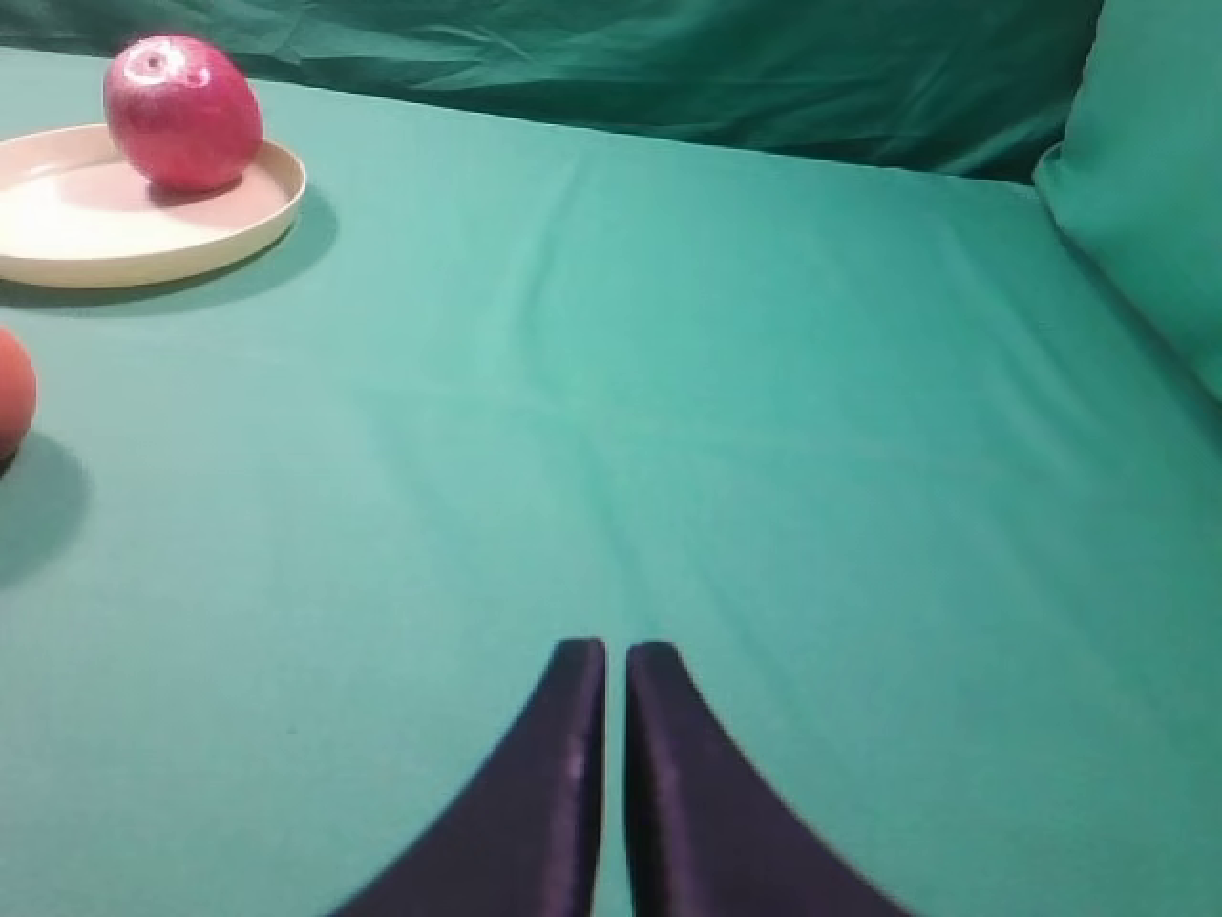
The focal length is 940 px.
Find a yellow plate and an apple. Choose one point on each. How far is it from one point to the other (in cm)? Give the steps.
Yellow plate: pixel (86, 224), depth: about 50.8 cm
Apple: pixel (184, 119), depth: about 51.0 cm
Gap in the image plane: about 7.7 cm
Depth gap = 51.0 - 50.8 = 0.2 cm
Distance = sqrt(gap in the image plane^2 + depth gap^2) = sqrt(7.7^2 + 0.2^2) = 7.7 cm
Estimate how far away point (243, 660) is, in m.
0.287
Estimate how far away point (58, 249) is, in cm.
48.3
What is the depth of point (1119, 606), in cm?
33.4
